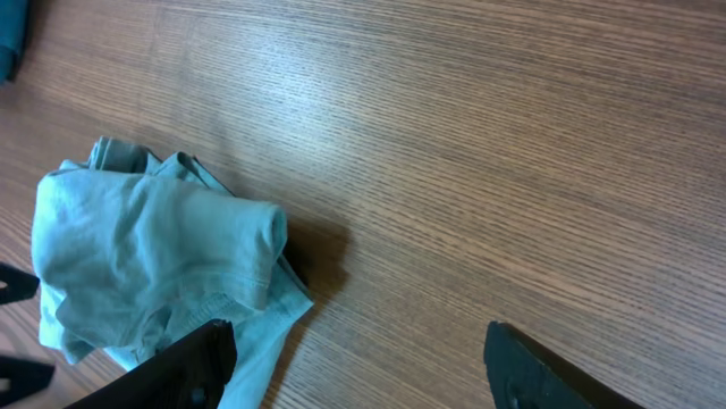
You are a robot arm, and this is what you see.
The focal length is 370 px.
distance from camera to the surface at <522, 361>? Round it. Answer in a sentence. The depth of the surface at <522, 361> is 8cm.
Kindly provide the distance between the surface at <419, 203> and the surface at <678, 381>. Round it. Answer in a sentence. The estimated distance from the surface at <678, 381> to the surface at <419, 203> is 15cm.
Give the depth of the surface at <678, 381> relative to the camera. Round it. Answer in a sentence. The surface at <678, 381> lies at roughly 17cm from the camera.
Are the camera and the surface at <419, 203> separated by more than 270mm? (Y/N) N
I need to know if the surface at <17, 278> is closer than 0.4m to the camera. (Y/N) Y
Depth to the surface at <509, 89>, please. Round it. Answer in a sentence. Seen from the camera, the surface at <509, 89> lies at a depth of 20cm.
